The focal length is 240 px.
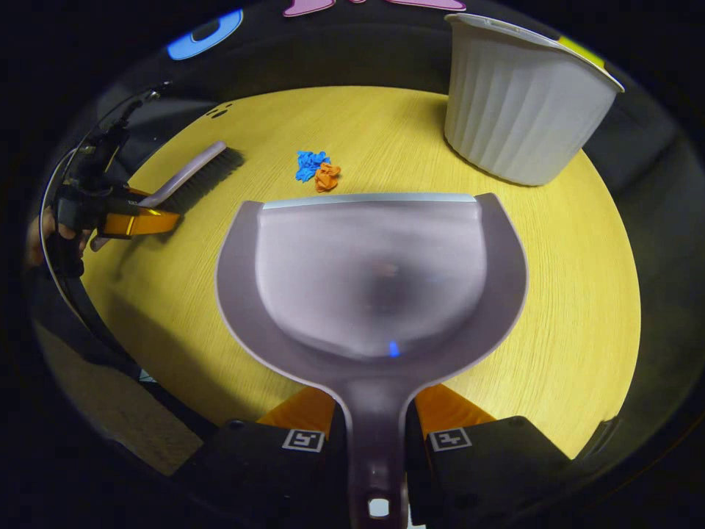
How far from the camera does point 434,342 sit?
0.145 metres

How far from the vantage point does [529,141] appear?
17.0 cm

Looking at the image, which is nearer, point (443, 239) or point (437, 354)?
point (437, 354)

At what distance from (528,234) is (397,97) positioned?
42.4 centimetres

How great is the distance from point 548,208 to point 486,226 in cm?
17.1

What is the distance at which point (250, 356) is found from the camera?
7.60 inches

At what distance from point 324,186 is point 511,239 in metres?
0.198

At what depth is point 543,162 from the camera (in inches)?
7.17

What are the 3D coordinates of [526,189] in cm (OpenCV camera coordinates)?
(23.1, -11.8, 24.0)

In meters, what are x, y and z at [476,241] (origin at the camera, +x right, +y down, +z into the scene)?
(0.097, -0.021, 0.165)

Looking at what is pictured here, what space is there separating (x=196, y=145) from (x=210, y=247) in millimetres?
396

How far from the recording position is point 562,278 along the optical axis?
0.599ft

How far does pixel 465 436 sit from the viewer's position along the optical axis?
0.056 meters

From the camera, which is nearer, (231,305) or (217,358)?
(231,305)

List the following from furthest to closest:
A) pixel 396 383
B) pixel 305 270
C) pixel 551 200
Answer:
pixel 551 200
pixel 305 270
pixel 396 383

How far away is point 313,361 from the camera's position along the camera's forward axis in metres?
0.140

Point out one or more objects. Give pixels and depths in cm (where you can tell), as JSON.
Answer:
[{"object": "blue paper scrap", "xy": [308, 163], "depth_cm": 26.6}, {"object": "broom", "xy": [196, 173], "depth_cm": 27.0}, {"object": "lilac dustpan", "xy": [372, 272], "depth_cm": 17.1}, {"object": "white ribbed garbage bin", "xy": [519, 103]}]

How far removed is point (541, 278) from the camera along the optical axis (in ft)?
0.618
